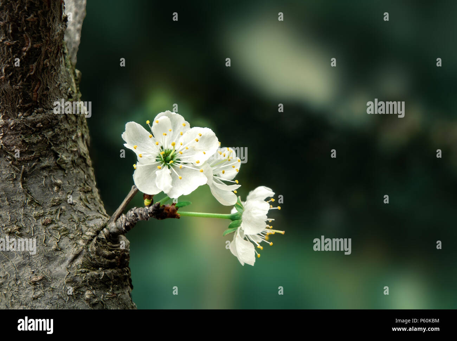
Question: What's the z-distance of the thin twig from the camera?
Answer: about 17.1 cm

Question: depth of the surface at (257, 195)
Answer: about 16.7 cm

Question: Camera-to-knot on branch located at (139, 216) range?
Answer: about 16.5 cm

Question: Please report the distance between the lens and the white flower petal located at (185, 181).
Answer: about 15.5 cm

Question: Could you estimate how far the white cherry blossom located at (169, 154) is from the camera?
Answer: about 15.9 cm

